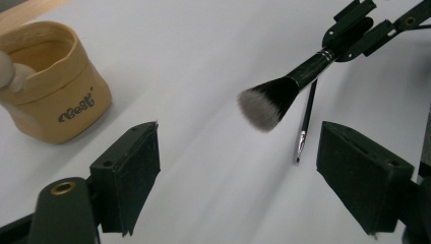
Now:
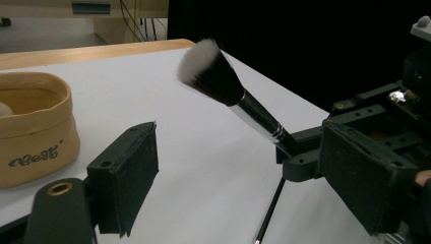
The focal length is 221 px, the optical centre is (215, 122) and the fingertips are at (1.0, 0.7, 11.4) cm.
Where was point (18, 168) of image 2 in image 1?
[67, 122]
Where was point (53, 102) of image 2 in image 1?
[65, 50]
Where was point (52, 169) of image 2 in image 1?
[95, 116]
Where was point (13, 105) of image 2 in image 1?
[31, 63]
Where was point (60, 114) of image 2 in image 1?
[77, 61]
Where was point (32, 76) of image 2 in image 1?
[30, 29]
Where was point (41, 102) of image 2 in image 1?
[53, 53]
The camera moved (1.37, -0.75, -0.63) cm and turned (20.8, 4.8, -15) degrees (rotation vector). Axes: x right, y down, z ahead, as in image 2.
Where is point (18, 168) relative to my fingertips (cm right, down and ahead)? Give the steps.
Same point in image 1: (67, 122)
Lens distortion: small
With the camera's turn undone = (67, 122) rotated by (-20.8, -4.8, 15) degrees = (27, 161)
Parallax in x = 27 - 18 = 9 px, too small to triangulate
Depth by eye ≈ 18.3 cm
Right of the camera ≈ -16.5 cm
Down from the camera ≈ 3.9 cm
Offset = (right, down, depth) - fingertips = (-16.5, 3.9, 18.3) - (1.0, 0.7, 11.4) = (-17.5, 3.2, 6.9) cm
Would the fingertips close on that exact spot? no
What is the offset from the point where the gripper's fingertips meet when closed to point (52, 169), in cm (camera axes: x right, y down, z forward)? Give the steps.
Same point in image 1: (95, 116)
Lens distortion: small
With the camera's turn undone = (95, 116) rotated by (-20.8, -4.8, 15) degrees = (61, 163)
Parallax in x = 61 - 52 = 9 px, too small to triangulate
Depth by eye ≈ 20.6 cm
Right of the camera ≈ -15.4 cm
Down from the camera ≈ 4.4 cm
Offset = (right, down, depth) - fingertips = (-15.4, 4.4, 20.6) - (1.0, 0.7, 11.4) = (-16.4, 3.7, 9.2) cm
Would the fingertips close on that exact spot? no
